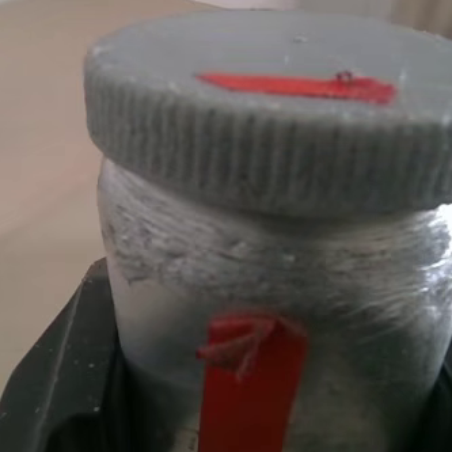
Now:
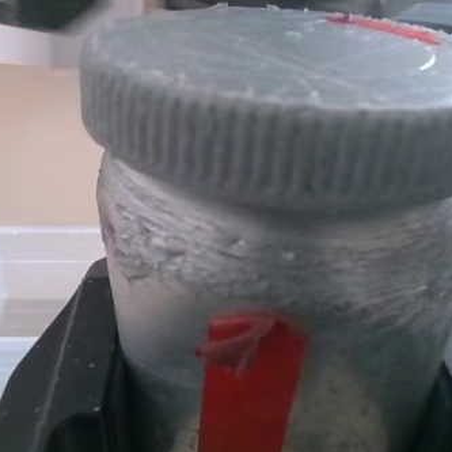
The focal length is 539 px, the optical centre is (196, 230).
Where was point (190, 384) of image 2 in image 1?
on the gripper
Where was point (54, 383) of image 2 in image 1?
on the gripper
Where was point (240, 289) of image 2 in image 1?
moved
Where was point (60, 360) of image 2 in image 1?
on the gripper
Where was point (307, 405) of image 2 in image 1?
on the gripper
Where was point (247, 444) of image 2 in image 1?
on the gripper
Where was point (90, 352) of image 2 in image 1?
on the gripper
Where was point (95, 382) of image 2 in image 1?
on the gripper
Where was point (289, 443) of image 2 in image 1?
on the gripper
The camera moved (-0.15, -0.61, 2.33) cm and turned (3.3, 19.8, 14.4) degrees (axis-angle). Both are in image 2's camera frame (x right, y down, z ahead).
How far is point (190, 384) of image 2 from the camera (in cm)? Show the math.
Match in image 1: it moves with the camera, so can't triangulate
Depth ≈ 6.0 cm
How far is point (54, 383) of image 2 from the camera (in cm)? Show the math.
Match in image 1: it moves with the camera, so can't triangulate
Depth ≈ 6.2 cm
